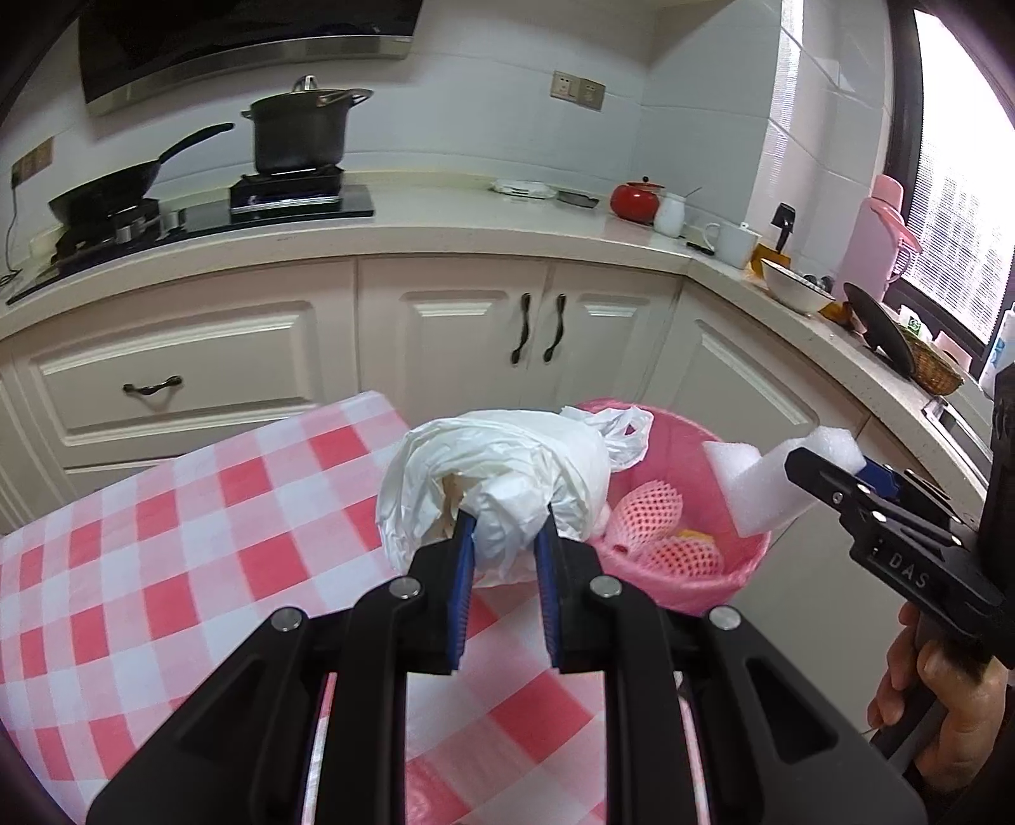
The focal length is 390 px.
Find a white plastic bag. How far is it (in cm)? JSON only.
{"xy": [498, 465], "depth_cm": 12.0}
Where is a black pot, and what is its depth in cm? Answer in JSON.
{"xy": [301, 124], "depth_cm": 46.6}
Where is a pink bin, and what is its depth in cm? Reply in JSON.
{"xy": [674, 459], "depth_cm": 44.7}
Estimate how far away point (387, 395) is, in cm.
63.2
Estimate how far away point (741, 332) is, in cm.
58.1
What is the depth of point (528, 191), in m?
0.914
